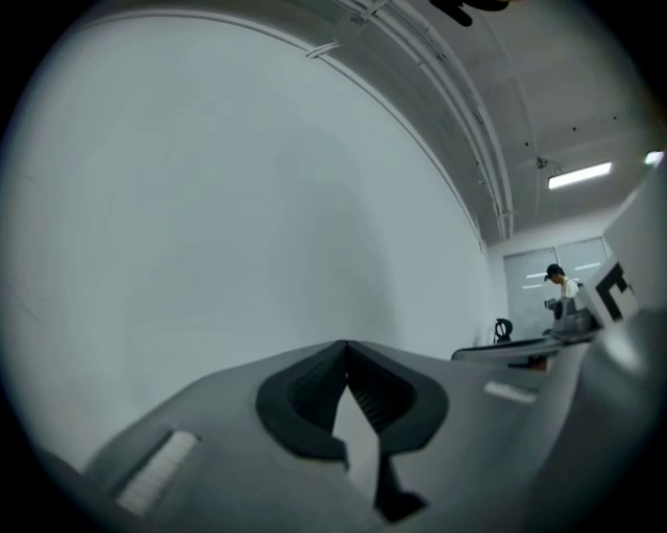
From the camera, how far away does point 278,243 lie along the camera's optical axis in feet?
0.715

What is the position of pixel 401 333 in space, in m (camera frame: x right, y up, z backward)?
(0.162, -0.181, -0.371)

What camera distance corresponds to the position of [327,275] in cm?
26.2

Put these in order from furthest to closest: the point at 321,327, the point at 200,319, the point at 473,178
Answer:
1. the point at 473,178
2. the point at 321,327
3. the point at 200,319

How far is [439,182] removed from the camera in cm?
84.6

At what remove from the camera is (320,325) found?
0.241 metres

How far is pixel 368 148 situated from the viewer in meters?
0.403

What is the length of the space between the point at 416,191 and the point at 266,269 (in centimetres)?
61.5

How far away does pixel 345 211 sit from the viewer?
30.7 centimetres

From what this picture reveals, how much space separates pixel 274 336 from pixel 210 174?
0.244 meters

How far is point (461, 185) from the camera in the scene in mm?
1622

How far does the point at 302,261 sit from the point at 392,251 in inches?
9.59

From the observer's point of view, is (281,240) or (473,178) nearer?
(281,240)

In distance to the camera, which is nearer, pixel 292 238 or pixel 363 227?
pixel 292 238

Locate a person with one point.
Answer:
[563,285]

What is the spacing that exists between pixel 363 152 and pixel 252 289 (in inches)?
17.10

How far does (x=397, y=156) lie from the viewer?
0.515 meters

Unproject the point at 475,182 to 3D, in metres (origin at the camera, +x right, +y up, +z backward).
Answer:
(2.371, 1.413, -2.025)
